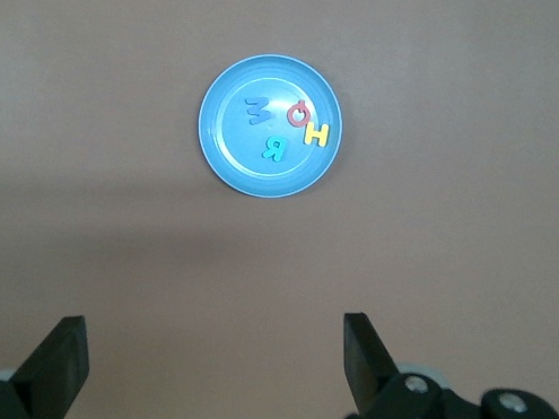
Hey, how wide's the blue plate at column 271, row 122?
19.7 cm
